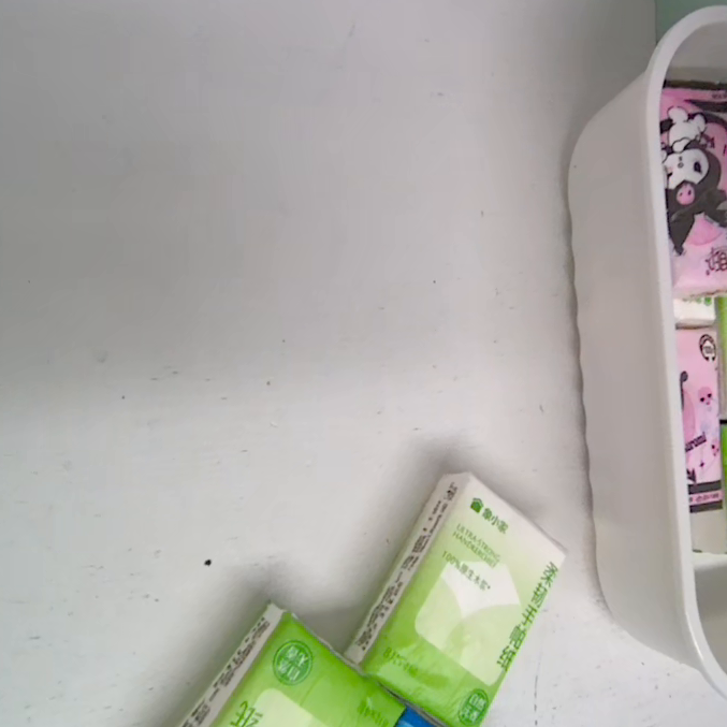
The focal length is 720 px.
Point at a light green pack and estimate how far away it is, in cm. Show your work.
Pixel: (439, 640)
Edges: (393, 569), (526, 638)
Span in the image = √((526 − 393)² + (638 − 569)²) = 150 px
Real span ≈ 5.3 cm
Depth = focal length × real span ÷ span in the image = 720 × 5.3 ÷ 150 = 25.4 cm
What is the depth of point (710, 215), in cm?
26.8
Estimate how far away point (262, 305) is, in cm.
25.2
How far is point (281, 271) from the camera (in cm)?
25.6
